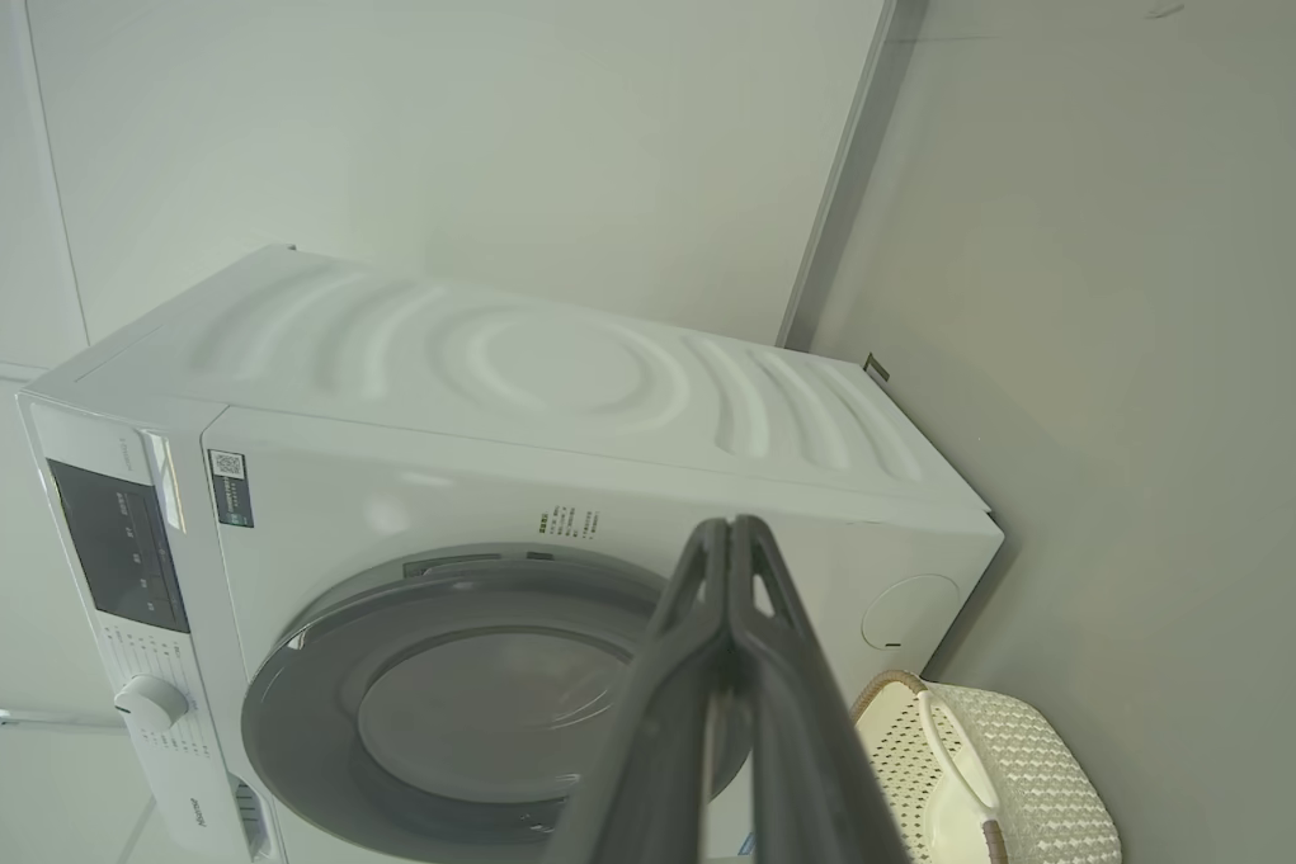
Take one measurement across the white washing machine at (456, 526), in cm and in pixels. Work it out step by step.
Real size: about 77.7 cm
Edges: (118, 698), (800, 353)
Size in the image = sqrt((800 - 118)^2 + (698 - 353)^2) = 764 px
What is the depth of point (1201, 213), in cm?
49.7
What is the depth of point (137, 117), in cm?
81.1
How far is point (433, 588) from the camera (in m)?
0.47
